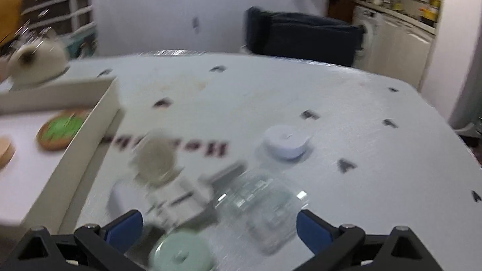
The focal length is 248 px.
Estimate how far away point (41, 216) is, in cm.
16.6
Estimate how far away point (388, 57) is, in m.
1.832
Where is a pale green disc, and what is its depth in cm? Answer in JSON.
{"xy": [181, 256], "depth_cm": 18.0}
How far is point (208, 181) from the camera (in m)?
0.229
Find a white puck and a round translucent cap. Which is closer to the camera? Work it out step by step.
White puck: at (285, 142), depth ~ 28.7 cm
Round translucent cap: at (155, 158), depth ~ 24.6 cm
Compare the depths: 24.6 < 28.7
Closer: round translucent cap
